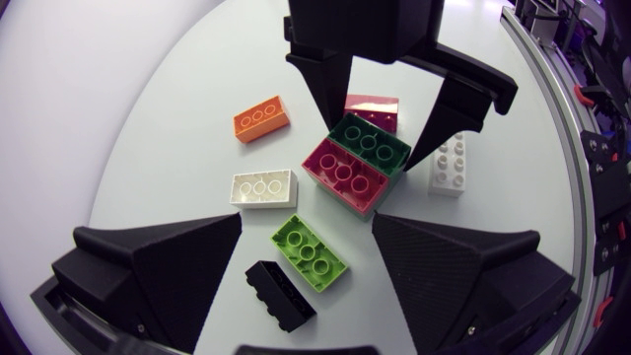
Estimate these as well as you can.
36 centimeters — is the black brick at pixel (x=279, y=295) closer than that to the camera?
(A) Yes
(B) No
A
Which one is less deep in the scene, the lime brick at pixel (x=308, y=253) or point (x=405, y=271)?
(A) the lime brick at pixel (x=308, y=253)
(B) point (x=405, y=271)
B
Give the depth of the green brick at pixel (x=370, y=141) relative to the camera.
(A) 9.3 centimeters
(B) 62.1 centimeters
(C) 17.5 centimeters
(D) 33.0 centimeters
C
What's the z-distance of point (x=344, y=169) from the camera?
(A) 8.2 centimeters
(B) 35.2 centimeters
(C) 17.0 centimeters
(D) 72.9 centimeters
C
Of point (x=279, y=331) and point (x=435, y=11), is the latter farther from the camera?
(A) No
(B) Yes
A
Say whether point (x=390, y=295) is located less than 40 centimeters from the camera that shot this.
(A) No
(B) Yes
B
